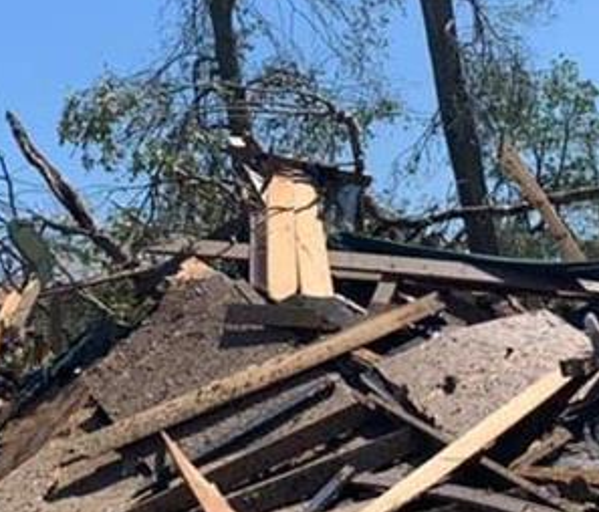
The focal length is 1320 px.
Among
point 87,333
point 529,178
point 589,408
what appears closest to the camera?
point 589,408

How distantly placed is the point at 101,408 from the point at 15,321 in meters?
2.24

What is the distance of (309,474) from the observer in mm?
7655

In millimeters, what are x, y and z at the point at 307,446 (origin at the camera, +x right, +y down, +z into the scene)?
(51, 1143, 7979)

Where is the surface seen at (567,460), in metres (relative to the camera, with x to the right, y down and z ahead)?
(1.57, 1.20, 7.72)

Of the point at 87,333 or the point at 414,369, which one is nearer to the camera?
the point at 414,369

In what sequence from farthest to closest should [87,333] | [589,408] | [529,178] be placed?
[529,178]
[87,333]
[589,408]

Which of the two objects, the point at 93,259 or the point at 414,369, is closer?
the point at 414,369

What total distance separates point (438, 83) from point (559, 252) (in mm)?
6186

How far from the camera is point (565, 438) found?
7.95 meters

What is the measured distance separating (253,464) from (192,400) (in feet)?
3.28

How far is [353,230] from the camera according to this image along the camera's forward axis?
38.7 ft

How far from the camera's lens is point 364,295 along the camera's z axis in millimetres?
10526

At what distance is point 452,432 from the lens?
790 cm

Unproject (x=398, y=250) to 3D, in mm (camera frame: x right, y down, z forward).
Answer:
(825, -43, 10952)

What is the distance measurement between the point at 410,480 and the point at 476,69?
12.7m

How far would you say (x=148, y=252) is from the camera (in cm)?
1149

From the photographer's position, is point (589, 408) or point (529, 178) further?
point (529, 178)

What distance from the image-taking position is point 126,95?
46.8ft

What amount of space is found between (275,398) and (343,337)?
2.81 ft

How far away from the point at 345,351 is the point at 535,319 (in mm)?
1432

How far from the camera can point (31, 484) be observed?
332 inches

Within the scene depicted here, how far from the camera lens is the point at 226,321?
972 centimetres
